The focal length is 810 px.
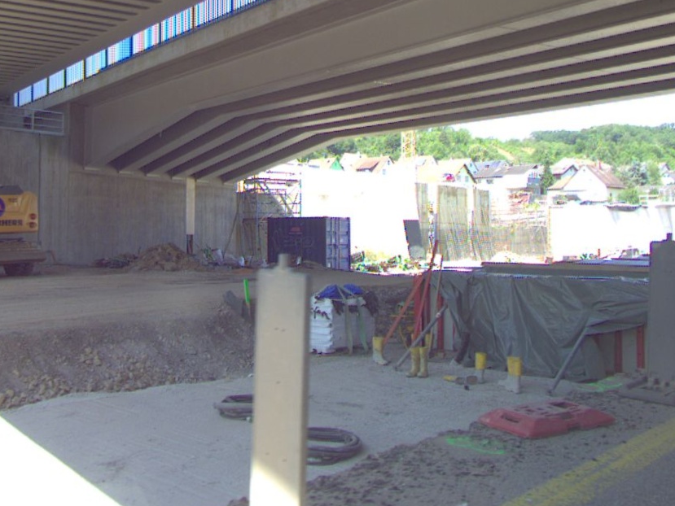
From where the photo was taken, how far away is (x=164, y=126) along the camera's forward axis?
2993 centimetres

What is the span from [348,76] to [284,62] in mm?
2025

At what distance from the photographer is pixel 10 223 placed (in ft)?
69.1

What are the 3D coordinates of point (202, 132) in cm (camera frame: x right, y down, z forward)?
(-528, -460, 3151)

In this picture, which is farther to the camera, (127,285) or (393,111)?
(393,111)

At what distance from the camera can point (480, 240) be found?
61.0 metres

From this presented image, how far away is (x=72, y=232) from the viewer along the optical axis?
3418 cm

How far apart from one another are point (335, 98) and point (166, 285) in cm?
1041

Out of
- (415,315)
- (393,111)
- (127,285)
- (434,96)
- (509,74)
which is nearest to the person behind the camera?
(415,315)

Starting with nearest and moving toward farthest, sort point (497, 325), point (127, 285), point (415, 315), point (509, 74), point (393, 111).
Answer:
1. point (497, 325)
2. point (415, 315)
3. point (127, 285)
4. point (509, 74)
5. point (393, 111)

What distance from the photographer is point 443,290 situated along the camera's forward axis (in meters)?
13.6

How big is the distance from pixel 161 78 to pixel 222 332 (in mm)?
18058

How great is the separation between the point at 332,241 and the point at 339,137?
14.2 feet

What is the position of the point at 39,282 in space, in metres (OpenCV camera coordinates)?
(-7.29, 0.76, 19.11)

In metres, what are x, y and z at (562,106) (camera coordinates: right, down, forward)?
(6.94, -4.54, 27.45)

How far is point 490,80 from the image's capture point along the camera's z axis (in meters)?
24.7

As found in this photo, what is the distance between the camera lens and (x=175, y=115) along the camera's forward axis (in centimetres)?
2877

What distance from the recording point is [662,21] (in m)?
19.0

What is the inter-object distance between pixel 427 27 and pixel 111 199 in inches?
817

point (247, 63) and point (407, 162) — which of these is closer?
point (247, 63)

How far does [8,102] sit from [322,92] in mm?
15480

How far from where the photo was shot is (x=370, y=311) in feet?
46.8

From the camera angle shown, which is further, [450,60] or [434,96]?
[434,96]
